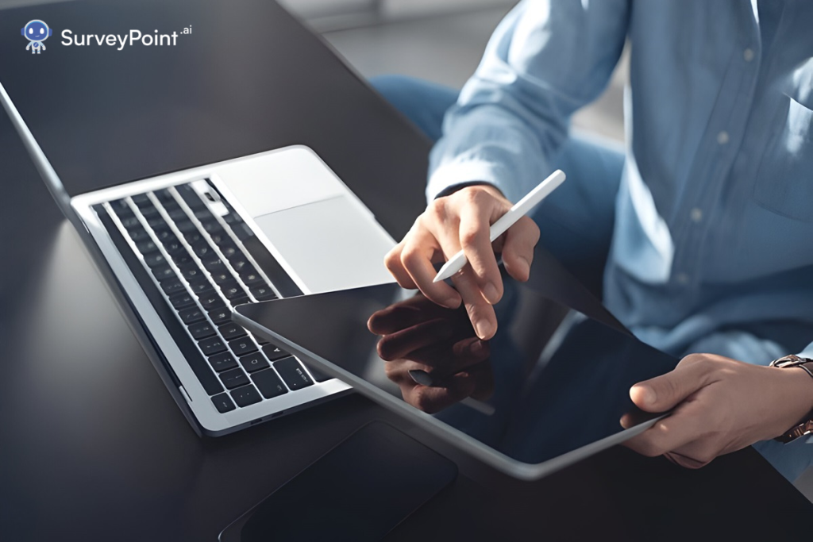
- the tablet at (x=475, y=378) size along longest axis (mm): 326
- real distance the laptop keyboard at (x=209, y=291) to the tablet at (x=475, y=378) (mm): 257
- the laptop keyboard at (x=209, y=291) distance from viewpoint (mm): 990
